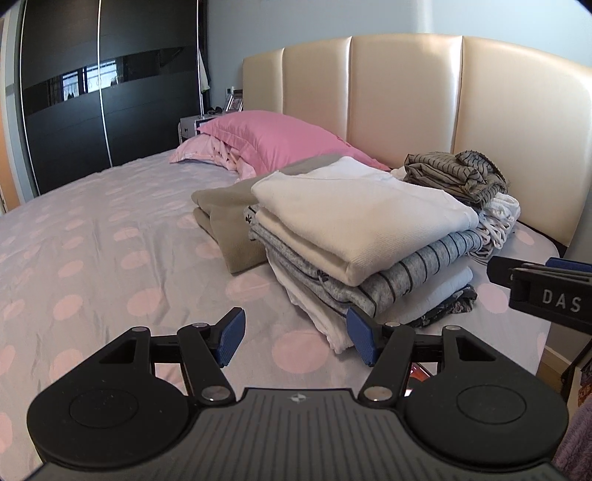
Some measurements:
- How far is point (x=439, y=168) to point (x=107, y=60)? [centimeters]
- 250.8 cm
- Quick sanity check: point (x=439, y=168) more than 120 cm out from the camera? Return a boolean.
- False
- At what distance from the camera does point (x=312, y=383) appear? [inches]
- 11.4 in
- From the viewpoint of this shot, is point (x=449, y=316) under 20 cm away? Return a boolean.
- False
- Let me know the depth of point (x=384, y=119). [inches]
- 36.0 in
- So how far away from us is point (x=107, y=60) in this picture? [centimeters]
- 146.3 cm
